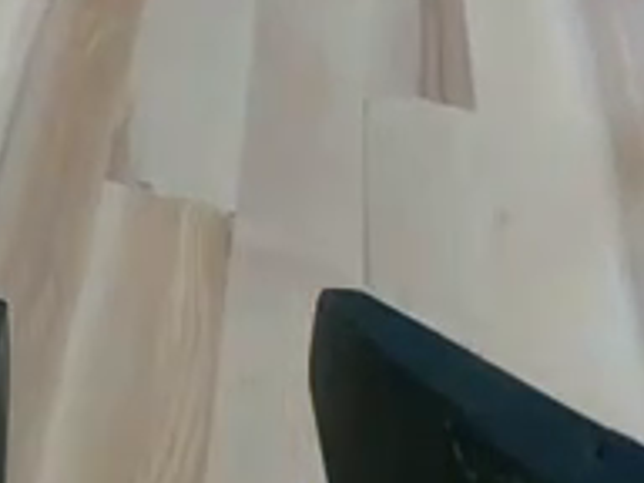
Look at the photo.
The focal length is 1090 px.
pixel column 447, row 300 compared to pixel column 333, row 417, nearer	pixel column 333, row 417
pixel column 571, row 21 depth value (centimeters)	48.9
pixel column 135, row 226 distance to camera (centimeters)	34.2
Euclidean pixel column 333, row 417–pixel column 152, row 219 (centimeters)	24.8
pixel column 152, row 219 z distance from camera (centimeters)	34.5
